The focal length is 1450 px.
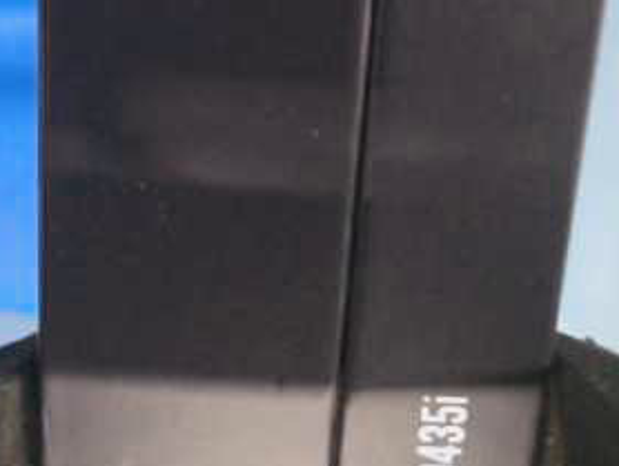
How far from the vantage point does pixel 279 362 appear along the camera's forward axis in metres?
0.142

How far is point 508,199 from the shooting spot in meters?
0.136

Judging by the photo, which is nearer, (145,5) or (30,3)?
(145,5)

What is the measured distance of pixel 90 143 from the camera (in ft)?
0.438

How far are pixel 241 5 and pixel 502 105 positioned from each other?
25 millimetres

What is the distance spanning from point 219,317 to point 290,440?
0.049 ft

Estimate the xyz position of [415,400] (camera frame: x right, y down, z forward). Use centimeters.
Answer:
(1.1, 1.7, 14.3)

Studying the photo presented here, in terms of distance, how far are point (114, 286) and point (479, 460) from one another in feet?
0.133

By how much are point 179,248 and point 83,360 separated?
0.050ft

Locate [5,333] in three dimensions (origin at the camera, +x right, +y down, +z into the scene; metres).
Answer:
(-0.086, 0.028, 0.405)

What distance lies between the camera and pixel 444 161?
0.135 metres

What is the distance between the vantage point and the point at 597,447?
0.130m

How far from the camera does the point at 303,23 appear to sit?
0.131 meters

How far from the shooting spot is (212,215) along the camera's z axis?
13.7 centimetres

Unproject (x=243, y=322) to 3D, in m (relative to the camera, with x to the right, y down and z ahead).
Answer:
(-0.006, 0.009, 0.140)

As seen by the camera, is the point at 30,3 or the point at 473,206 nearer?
the point at 473,206

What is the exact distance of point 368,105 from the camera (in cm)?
13.3

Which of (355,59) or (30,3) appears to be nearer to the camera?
(355,59)

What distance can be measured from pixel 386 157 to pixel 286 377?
0.080 ft

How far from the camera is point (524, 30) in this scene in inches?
5.15

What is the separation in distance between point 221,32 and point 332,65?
1.0 centimetres
